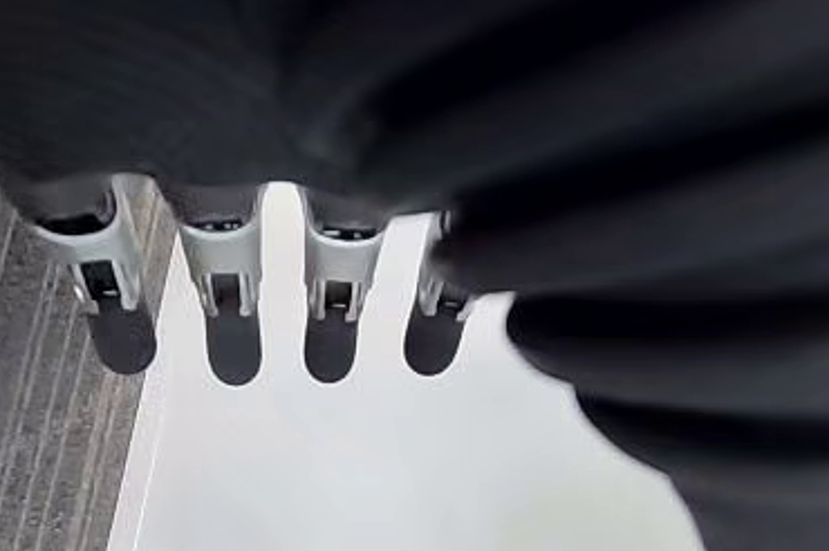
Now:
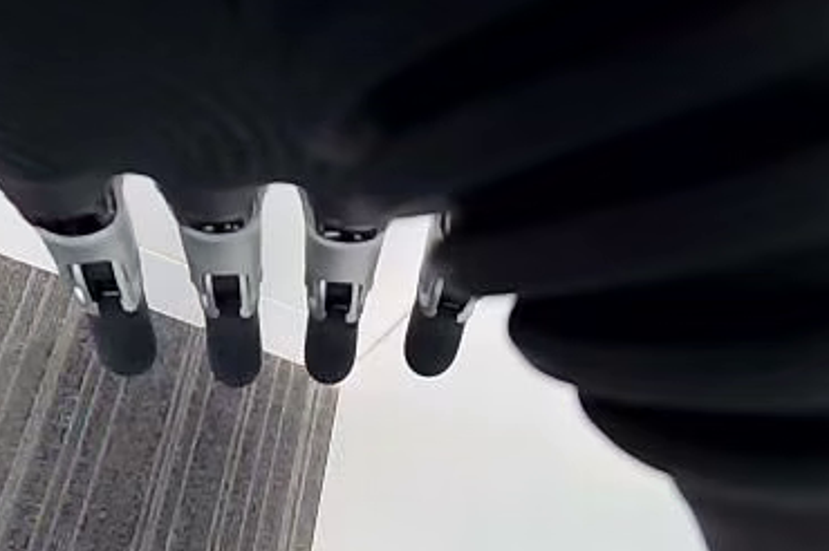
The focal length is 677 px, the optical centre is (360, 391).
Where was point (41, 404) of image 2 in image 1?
out of view
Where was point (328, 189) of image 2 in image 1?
on the gripper
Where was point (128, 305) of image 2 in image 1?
on the gripper
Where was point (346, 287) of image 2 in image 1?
on the gripper
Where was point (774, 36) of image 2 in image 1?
on the gripper
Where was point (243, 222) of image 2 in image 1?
on the gripper
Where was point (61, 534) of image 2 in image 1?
out of view
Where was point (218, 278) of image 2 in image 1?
on the gripper
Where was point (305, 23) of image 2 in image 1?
on the gripper
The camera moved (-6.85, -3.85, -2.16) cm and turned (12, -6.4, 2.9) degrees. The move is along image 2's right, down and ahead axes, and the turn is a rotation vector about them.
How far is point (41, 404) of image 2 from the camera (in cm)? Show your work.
In image 1: out of view, so can't triangulate
Estimated depth ≈ 56.6 cm
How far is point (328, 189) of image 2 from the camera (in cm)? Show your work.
In image 1: it moves with the camera, so can't triangulate
Estimated depth ≈ 8.0 cm
